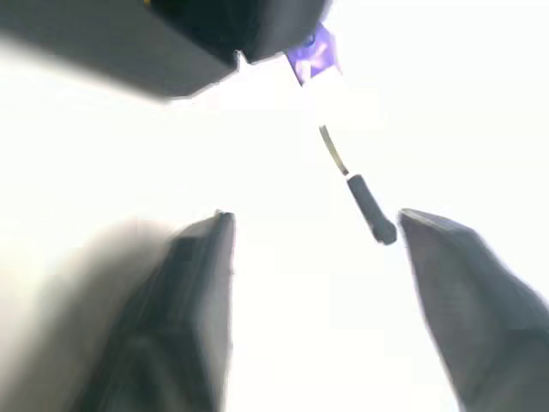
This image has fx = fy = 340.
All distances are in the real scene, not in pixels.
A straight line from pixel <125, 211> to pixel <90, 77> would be 44 mm long.
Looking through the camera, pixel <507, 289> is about 60 mm away.
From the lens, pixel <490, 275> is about 63 mm away.
